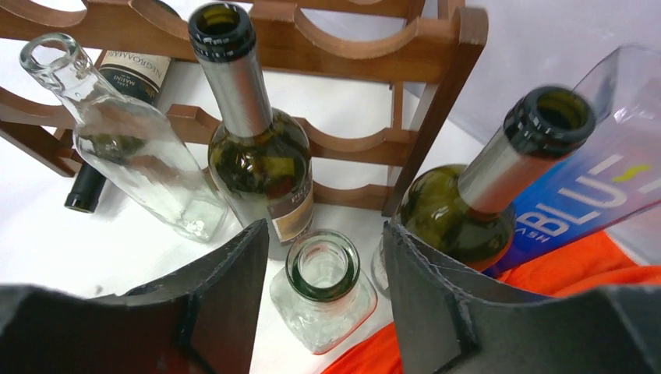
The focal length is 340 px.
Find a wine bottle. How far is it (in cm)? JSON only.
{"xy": [260, 156], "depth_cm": 21.7}
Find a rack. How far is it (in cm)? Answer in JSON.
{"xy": [428, 54], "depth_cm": 19.8}
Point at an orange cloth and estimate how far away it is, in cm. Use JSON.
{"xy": [588, 264], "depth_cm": 38.6}
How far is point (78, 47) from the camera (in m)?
0.187
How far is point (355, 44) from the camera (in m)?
0.204
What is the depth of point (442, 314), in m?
0.071
